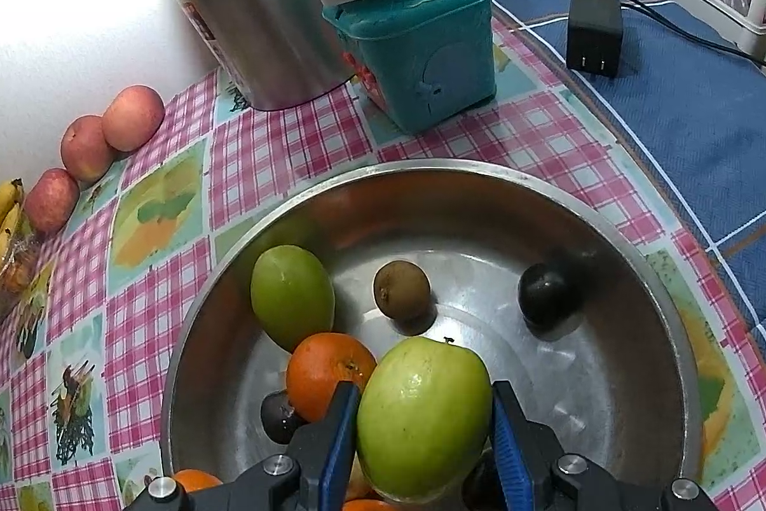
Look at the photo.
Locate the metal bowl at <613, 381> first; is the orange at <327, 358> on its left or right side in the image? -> left
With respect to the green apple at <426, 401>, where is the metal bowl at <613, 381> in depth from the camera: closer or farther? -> farther
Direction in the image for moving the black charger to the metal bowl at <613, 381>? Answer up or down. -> down
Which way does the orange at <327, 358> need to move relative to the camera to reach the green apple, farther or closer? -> closer
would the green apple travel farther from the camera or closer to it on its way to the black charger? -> farther
